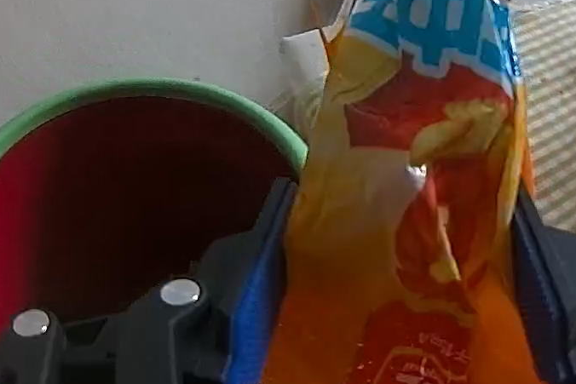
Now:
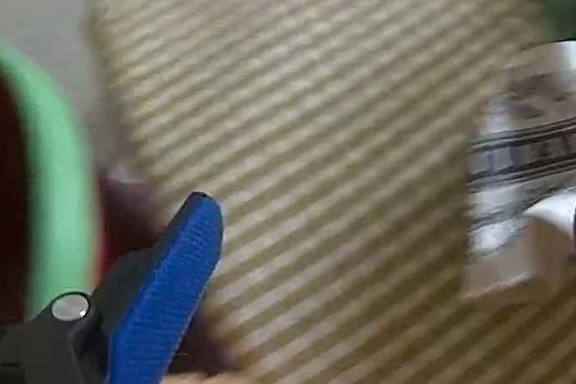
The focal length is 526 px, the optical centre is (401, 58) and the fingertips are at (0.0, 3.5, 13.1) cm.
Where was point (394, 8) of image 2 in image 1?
[546, 119]
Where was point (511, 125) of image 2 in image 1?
out of view
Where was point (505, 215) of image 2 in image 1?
out of view
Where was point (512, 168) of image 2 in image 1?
out of view
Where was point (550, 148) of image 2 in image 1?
out of view
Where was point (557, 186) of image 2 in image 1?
out of view
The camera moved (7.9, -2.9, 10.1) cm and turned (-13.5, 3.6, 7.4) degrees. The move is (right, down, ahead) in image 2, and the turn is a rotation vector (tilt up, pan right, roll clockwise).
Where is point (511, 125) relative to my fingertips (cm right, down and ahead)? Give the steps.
In image 1: out of view, so can't triangulate
Depth by eye: about 18.1 cm
Right of the camera = (x - centre x) * depth / focal length = (511 - 401) * 18.1 / 526 = 3.8 cm
Down from the camera = (y - centre y) * depth / focal length = (125 - 58) * 18.1 / 526 = 2.3 cm
From the fingertips = (right, down, depth) - fingertips = (3.8, 2.3, 18.1) - (0.0, 3.5, 13.1) = (3.8, -1.2, 5.0) cm
Between the fingers? no
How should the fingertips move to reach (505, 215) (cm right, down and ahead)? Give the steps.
In image 1: out of view, so can't triangulate
Depth by eye: about 16.5 cm
Right of the camera: about 3.4 cm
Down from the camera: about 5.2 cm
From the fingertips = (right, down, depth) - fingertips = (3.4, 5.2, 16.5) - (0.0, 3.5, 13.1) = (3.4, 1.7, 3.4) cm
Between the fingers? no
